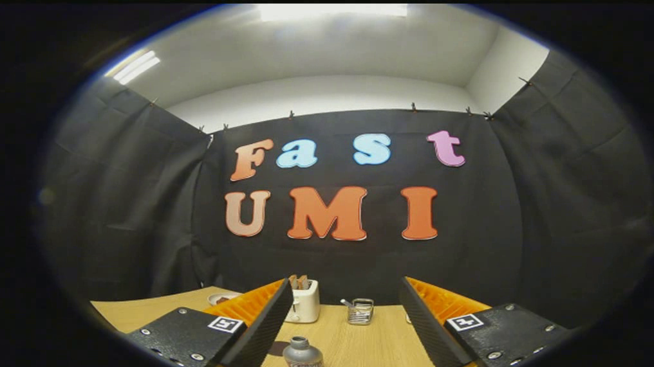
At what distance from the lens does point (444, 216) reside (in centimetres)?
75.1

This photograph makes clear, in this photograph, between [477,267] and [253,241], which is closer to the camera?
[477,267]

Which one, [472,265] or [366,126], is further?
[366,126]

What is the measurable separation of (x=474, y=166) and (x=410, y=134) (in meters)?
0.338

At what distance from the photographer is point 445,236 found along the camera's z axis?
0.727 meters

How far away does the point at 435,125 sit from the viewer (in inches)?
34.52

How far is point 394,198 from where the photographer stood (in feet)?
2.671

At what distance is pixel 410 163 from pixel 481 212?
15.69 inches

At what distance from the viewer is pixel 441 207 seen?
0.764 m

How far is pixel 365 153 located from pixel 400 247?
0.478m

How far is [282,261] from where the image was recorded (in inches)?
32.94

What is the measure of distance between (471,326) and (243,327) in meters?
0.096

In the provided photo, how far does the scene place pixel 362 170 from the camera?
2.878 feet

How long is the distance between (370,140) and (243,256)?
852 millimetres

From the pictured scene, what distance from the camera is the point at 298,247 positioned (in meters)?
0.839

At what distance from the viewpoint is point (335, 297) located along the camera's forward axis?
2.441 ft

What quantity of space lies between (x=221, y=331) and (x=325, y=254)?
799mm

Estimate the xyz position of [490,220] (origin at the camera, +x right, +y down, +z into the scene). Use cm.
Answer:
(69.9, 16.0, 69.5)

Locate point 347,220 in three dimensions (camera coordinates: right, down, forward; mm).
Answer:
(83, 170, 828)

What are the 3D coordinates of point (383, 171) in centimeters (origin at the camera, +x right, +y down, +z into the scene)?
(23.5, -6.2, 85.6)
